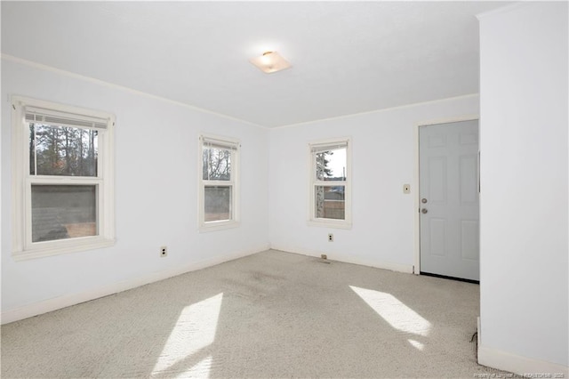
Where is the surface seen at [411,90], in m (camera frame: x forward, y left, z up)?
(3.32, -1.49, 1.17)

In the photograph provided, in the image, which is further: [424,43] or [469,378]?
[424,43]

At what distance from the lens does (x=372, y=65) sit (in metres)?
2.64

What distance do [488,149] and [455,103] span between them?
2.18 meters

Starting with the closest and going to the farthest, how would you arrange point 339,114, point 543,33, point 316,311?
point 543,33
point 316,311
point 339,114

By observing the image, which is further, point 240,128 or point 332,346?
point 240,128

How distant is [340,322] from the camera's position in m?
2.46

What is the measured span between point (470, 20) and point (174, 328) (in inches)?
126

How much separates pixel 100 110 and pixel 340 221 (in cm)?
357

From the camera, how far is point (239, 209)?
15.5 ft

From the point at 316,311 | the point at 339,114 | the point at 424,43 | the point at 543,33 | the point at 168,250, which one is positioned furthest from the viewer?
the point at 339,114

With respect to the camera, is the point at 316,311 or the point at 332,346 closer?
the point at 332,346

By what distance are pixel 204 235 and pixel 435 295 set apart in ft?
10.1

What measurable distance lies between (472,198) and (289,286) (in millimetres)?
2533

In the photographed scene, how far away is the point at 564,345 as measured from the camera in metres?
1.62

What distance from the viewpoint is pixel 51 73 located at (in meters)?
2.69

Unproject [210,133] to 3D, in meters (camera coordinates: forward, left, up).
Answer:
(4.23, 1.11, 0.83)

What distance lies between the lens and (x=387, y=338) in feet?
7.25

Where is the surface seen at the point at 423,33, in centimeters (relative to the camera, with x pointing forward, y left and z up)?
(210, -104, 116)

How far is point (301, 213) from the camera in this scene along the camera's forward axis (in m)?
4.97

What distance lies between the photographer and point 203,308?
274 cm

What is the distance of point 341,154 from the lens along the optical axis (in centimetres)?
463

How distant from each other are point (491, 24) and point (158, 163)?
11.5ft
